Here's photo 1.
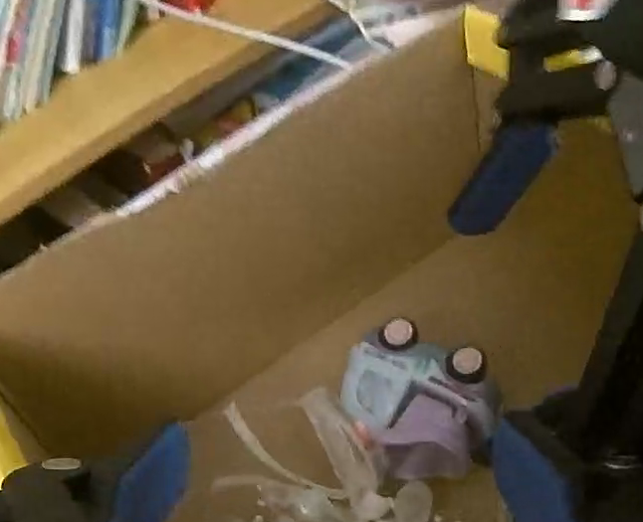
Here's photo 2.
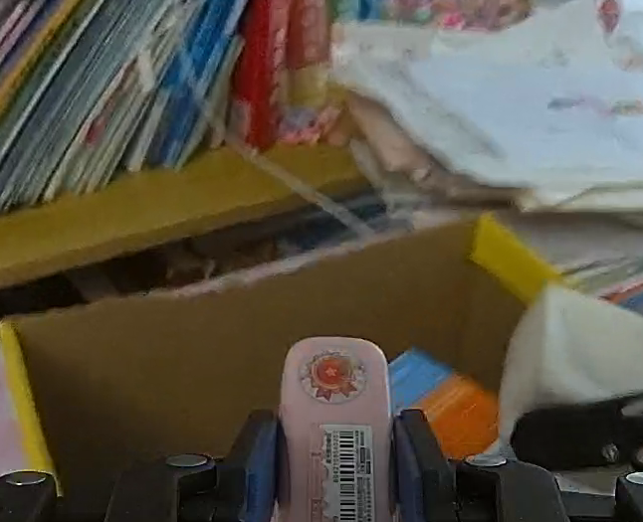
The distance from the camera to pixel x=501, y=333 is thirty-eight centimetres.
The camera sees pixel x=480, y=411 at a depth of twenty-eight centimetres.
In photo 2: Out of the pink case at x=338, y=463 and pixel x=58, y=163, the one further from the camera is pixel x=58, y=163.
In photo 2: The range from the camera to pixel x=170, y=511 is nine centimetres.
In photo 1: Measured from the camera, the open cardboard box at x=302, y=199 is twenty-nine centimetres away.
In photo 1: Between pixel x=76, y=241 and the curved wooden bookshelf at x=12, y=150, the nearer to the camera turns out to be pixel x=76, y=241.
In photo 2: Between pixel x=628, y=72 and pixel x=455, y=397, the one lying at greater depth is pixel x=628, y=72.
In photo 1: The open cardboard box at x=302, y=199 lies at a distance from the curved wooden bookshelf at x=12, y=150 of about twenty-five centimetres.
